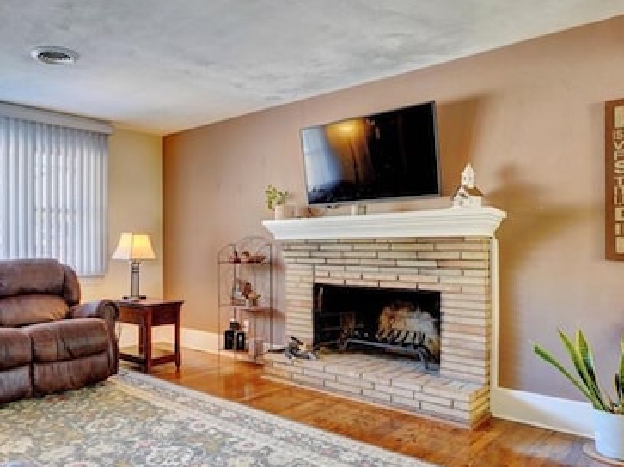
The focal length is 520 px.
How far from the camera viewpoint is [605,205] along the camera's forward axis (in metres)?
3.23

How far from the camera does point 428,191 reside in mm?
3688

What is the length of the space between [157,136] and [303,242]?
8.21ft

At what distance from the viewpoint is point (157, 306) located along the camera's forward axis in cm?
414

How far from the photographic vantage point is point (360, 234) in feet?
13.1

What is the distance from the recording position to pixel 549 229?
3.41 metres

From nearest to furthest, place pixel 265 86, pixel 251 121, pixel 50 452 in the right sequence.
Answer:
pixel 50 452, pixel 265 86, pixel 251 121

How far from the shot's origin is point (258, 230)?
4.94m

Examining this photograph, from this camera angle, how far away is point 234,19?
290cm

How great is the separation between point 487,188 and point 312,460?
211 cm

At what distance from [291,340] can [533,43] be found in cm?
272

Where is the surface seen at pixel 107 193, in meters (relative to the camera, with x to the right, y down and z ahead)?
(-2.15, -0.43, 5.16)

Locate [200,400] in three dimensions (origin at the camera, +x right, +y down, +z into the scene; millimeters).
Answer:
(-776, 1156, 3450)

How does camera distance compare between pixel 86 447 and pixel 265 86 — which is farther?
pixel 265 86

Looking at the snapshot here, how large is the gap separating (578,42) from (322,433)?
272 centimetres

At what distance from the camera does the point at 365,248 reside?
4.08 meters

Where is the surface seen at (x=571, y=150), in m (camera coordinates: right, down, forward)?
(1.49, -0.48, 3.34)

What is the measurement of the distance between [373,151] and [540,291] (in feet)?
4.66

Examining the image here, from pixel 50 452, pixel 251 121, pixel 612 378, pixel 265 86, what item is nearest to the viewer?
pixel 50 452

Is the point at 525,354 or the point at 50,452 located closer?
the point at 50,452

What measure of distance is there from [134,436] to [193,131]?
3573mm

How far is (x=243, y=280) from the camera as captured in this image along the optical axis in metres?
5.05
